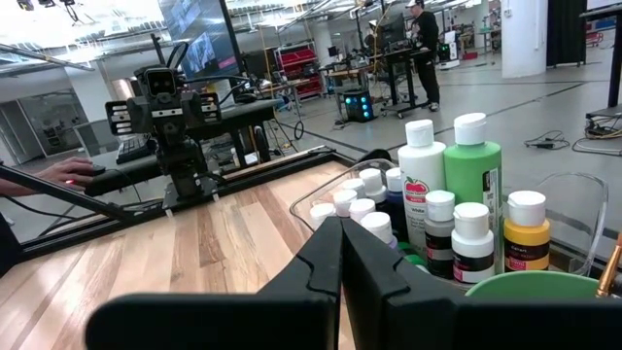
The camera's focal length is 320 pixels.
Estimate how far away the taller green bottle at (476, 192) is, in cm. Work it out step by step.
Physical size ≈ 4.1 cm
Edge pixels: (455, 193), (500, 192)
Size in pixels = √((500 - 455)² + (193 - 192)²) = 45 px
Depth = focal length × physical size / size in pixels = 320 × 4.1 / 45 = 29.2 cm
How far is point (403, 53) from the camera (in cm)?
436.4
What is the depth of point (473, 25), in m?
5.717
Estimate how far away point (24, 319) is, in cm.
44.7
